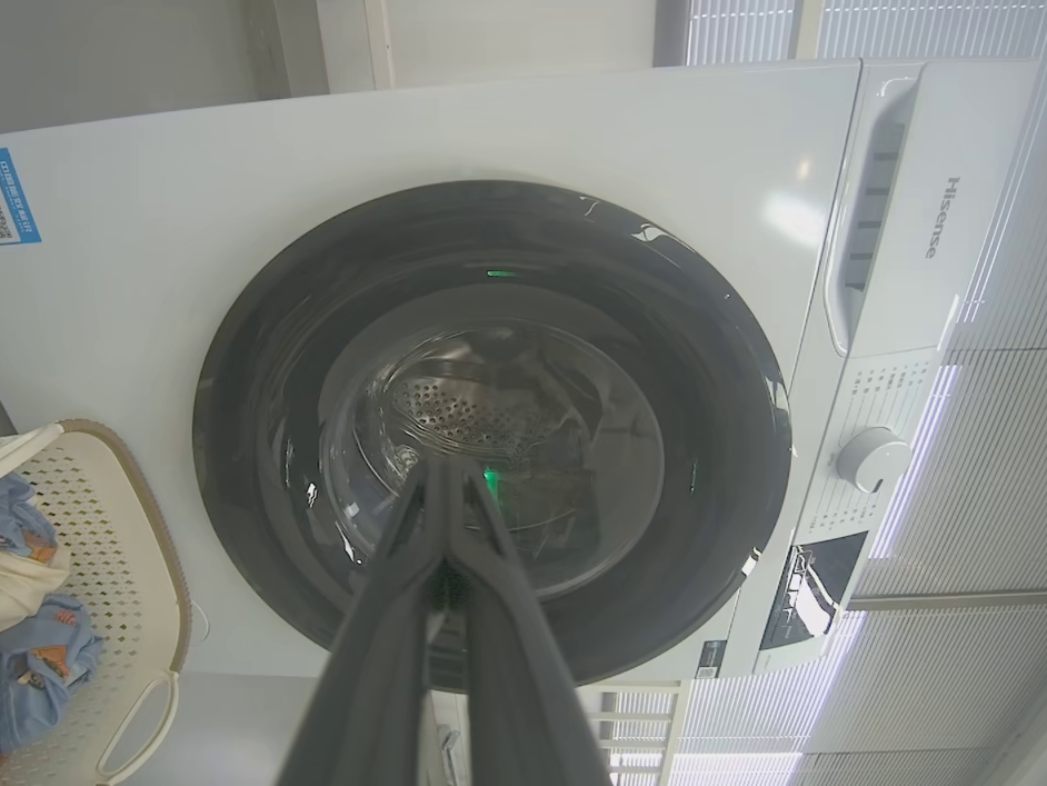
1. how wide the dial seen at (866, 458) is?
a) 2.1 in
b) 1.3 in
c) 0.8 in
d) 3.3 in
a
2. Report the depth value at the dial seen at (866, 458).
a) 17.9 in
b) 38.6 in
a
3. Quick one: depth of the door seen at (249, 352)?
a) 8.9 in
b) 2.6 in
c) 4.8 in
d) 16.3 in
d
